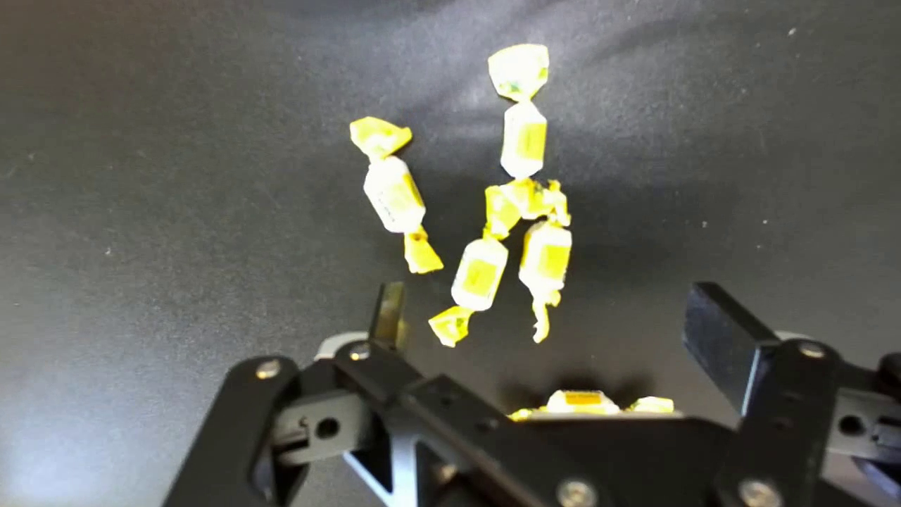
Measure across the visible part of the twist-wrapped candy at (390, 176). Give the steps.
Actual span ≈ 5.5 cm
Opposite edges: (377, 118), (414, 273)
Span in pixels = √((414 - 377)² + (273 - 118)²) = 159 px
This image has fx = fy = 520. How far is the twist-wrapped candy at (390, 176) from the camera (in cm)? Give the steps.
Distance = focal length × actual span / span in pixels = 520 × 5.5 / 159 = 18.0 cm
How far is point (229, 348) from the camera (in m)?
0.208
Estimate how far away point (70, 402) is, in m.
0.219
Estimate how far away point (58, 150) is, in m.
0.197
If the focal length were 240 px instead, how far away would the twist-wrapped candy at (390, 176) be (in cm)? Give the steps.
Distance = focal length × actual span / span in pixels = 240 × 5.5 / 159 = 8.3 cm
